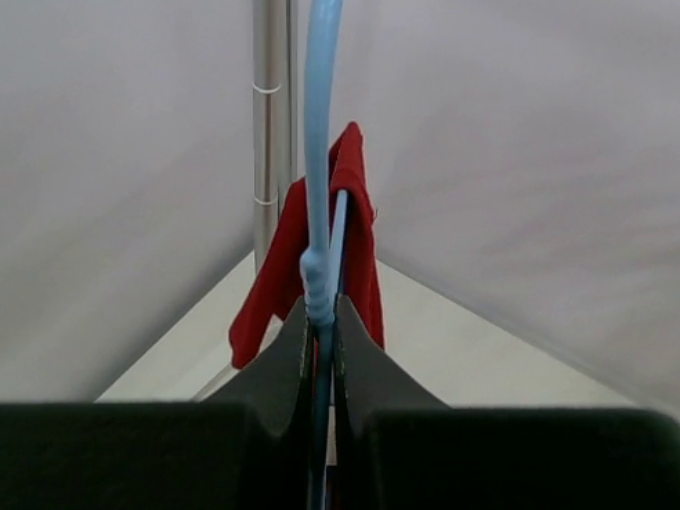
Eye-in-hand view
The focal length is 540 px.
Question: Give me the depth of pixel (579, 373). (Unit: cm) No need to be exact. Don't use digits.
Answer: Seventy centimetres.

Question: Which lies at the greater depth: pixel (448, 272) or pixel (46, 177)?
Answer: Pixel (448, 272).

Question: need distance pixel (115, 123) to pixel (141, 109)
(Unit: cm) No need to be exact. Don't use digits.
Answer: Three centimetres.

